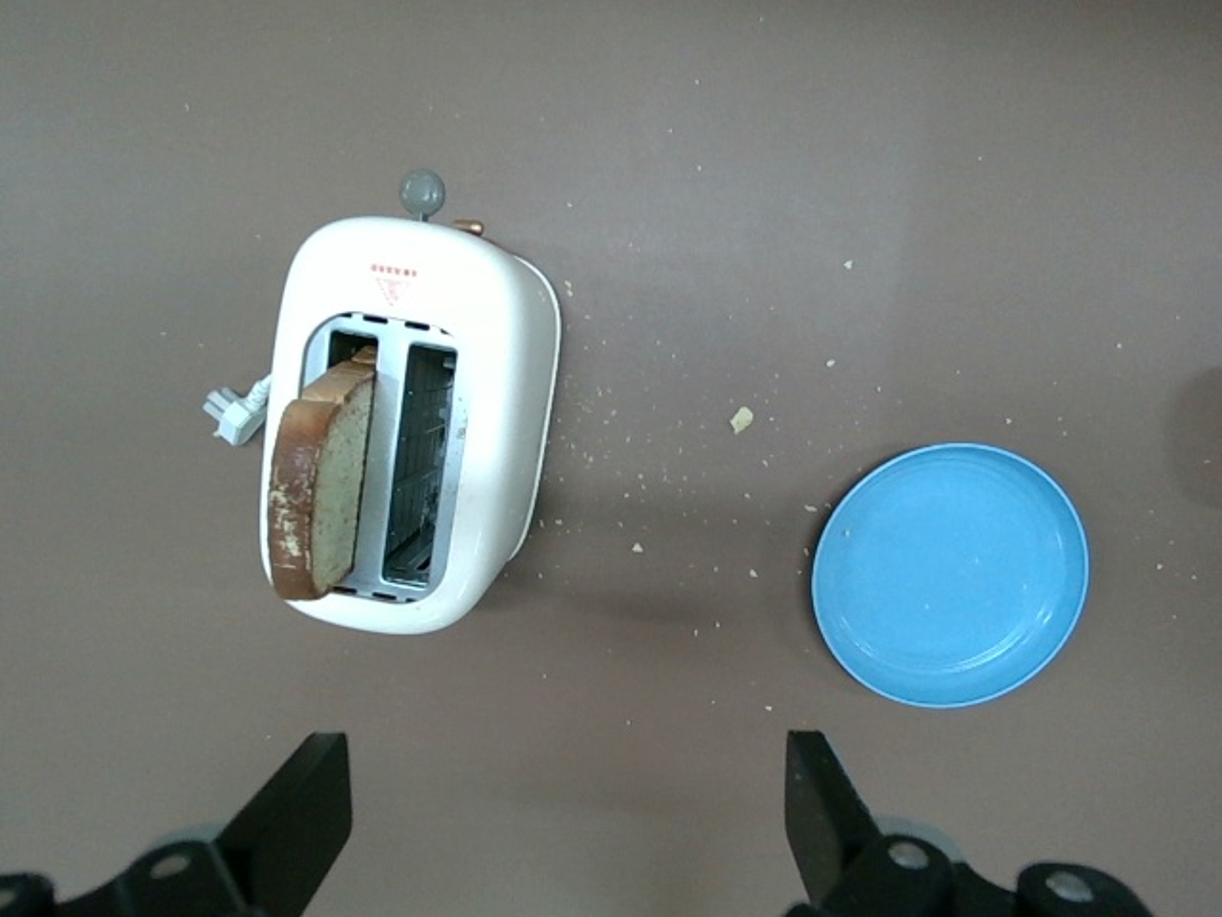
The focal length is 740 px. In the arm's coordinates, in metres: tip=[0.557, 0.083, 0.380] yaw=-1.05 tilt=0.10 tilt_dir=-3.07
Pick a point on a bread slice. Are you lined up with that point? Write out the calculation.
Bread slice: at (316, 482)
Spot straight below the gripper: (626, 456)
Error right in the image ≈ -0.127 m
Error up in the image ≈ 0.029 m (as if seen from straight overhead; perspective puts the point's pixel below the landing spot)
Image right, in the arm's axes = (cos(yaw), sin(yaw)) = (cos(-1.05), sin(-1.05)) = (0.498, -0.867)
Image up, in the arm's axes = (-sin(yaw), cos(yaw)) = (0.867, 0.498)
Move = error right × image right + error up × image up = -0.127 × (0.498, -0.867) + 0.029 × (0.867, 0.498) = (-0.038, 0.125) m
Target = tip + move = (0.557, 0.083) + (-0.038, 0.125) = (0.519, 0.208) m
Distance to move = √((-0.038)² + 0.125²) = 0.131 m
Lined up (within 0.02 m)? 0.131 ≥ 0.02, so no
